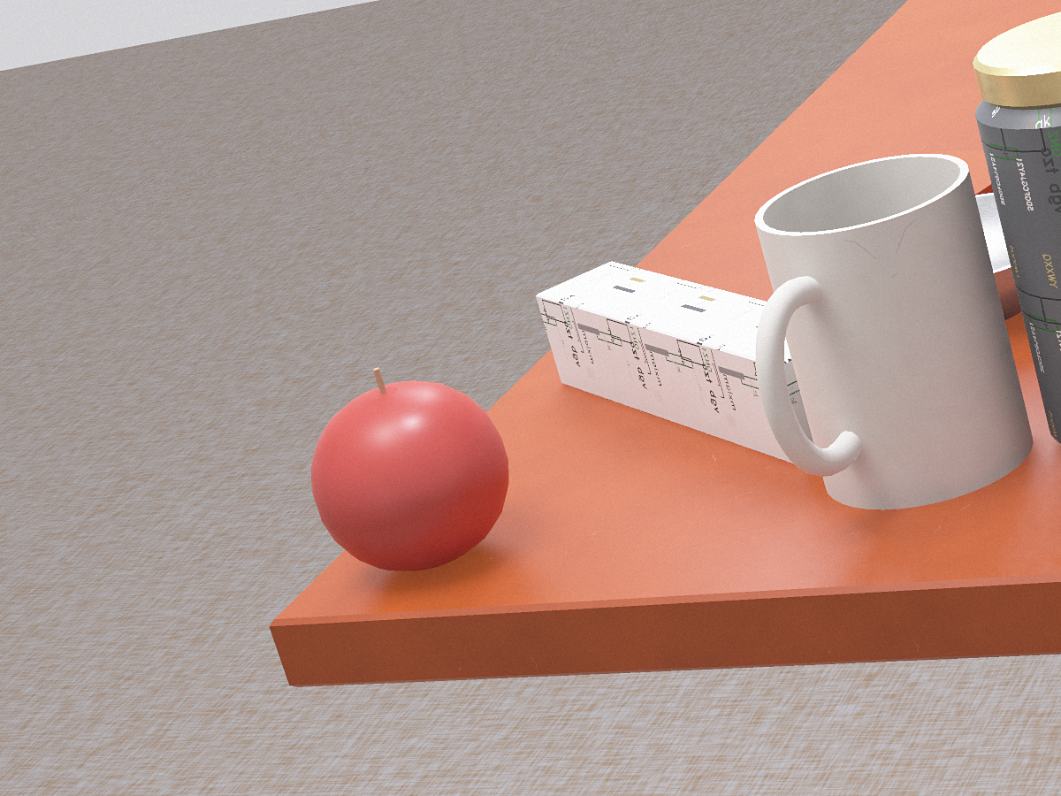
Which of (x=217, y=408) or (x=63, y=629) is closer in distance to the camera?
(x=63, y=629)

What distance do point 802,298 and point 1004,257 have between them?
251 millimetres

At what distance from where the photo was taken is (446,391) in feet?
3.47

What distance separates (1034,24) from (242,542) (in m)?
2.47

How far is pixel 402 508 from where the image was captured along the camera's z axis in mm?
1033

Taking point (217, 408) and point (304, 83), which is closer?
point (217, 408)

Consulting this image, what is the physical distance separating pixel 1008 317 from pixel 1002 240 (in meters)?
0.07

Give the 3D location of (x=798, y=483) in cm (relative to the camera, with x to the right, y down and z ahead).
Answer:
(10.1, 3.2, 104.7)

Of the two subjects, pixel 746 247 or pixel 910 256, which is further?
pixel 746 247

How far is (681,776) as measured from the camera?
98.38 inches

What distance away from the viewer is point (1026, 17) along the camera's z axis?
1596mm

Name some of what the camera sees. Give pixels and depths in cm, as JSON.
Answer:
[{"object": "box", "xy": [666, 350], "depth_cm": 112.2}]

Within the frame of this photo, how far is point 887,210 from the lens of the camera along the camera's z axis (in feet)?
3.39

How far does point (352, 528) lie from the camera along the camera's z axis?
1.04 metres

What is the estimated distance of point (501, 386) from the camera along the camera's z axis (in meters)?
3.65

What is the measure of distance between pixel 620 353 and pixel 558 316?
0.165 feet

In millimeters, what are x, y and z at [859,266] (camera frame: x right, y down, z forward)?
(115, -46, 965)

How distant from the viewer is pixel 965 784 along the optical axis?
234.3cm
